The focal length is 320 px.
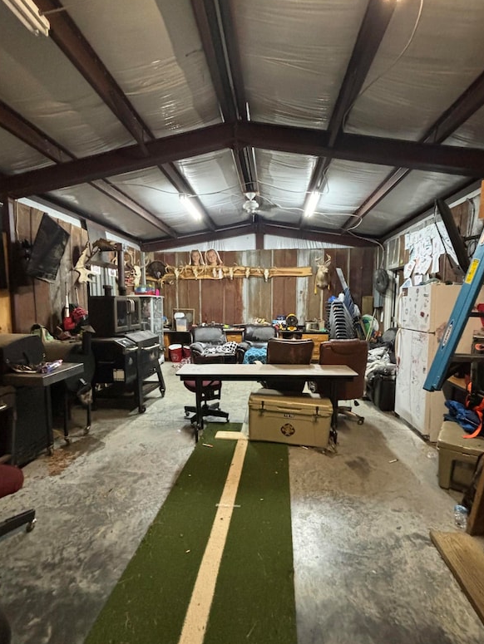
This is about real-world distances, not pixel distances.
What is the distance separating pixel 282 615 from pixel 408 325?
10.5 feet

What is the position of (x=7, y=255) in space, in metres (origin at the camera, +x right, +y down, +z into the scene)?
(-2.83, -0.79, 3.78)

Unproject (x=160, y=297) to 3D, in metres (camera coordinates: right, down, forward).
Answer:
(-1.75, -0.53, 6.79)

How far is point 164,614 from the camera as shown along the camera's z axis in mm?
1440

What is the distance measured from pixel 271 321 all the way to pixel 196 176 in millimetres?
4100

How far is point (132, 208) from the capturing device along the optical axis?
574 centimetres

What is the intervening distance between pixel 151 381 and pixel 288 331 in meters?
3.23

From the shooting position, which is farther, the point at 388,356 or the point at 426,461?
the point at 388,356

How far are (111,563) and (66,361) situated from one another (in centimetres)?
243

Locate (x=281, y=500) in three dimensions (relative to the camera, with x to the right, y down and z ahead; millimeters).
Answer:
(293, 1335, 2314)

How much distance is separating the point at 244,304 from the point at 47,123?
557 cm

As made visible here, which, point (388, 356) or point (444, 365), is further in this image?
point (388, 356)

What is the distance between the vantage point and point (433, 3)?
1972 mm

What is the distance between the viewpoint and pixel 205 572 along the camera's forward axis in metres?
1.67

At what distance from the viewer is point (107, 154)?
385 cm

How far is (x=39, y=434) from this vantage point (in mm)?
2971

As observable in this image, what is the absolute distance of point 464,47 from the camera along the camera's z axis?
225 cm

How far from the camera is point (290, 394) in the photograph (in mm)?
3348

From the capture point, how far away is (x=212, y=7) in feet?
7.20

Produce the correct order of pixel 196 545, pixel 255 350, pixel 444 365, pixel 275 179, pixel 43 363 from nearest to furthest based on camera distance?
pixel 196 545
pixel 444 365
pixel 43 363
pixel 275 179
pixel 255 350

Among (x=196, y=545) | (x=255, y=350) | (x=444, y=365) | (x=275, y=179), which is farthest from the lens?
(x=255, y=350)

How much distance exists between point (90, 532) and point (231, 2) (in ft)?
11.8

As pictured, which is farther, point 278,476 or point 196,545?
point 278,476
